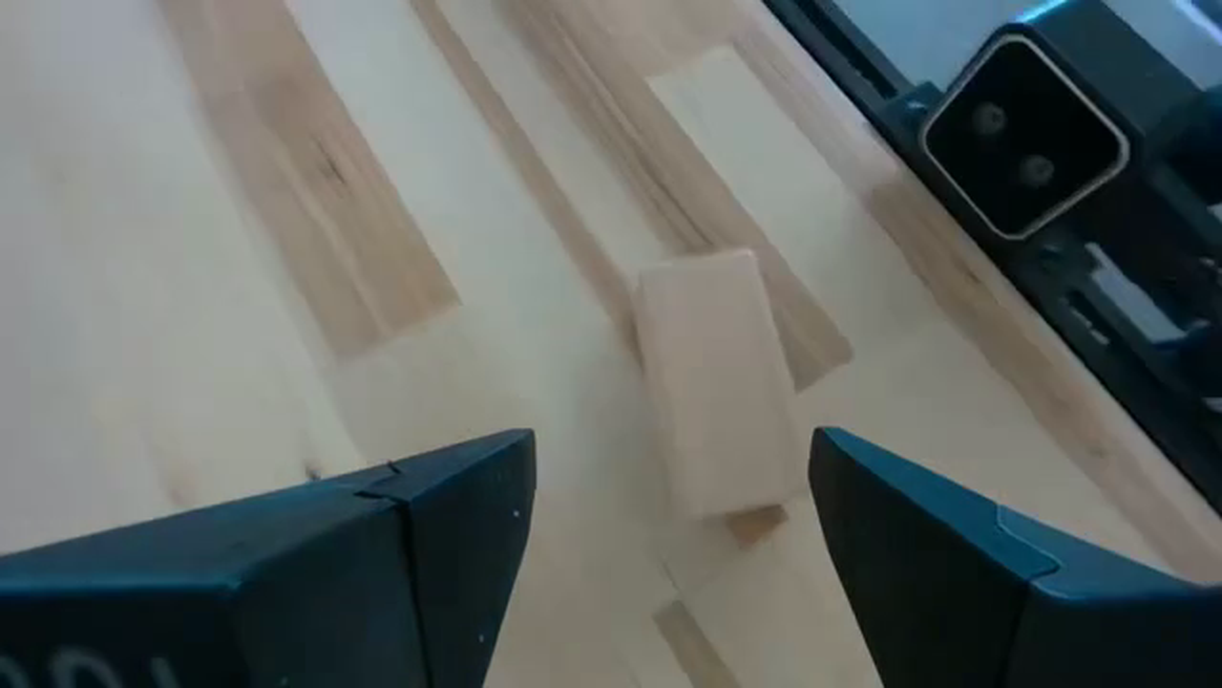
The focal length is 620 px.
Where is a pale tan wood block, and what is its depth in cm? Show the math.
Position in the image: (716, 411)
Edges: (690, 257), (750, 512)
Size in the image = √((750 − 690)² + (512 − 257)²) = 262 px
Actual size ≈ 6.2 cm
Depth = focal length × actual size / size in the image = 620 × 6.2 / 262 = 14.7 cm
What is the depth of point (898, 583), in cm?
7.8
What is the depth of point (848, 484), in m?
0.090
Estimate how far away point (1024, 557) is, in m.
0.062
